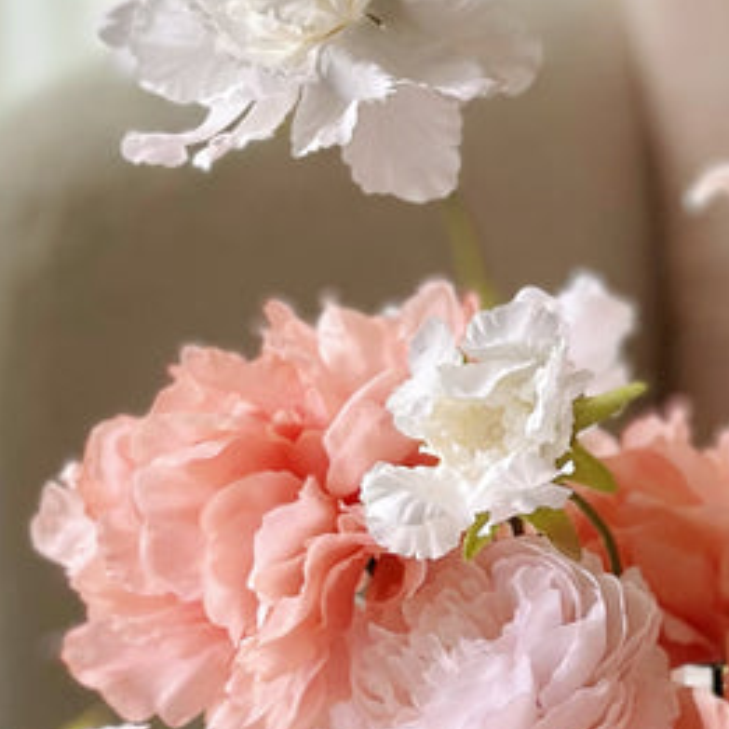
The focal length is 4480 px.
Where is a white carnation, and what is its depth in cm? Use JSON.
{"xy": [325, 32], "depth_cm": 108.7}
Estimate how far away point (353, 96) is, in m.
1.081
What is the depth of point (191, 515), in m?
1.114
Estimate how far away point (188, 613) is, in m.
1.127
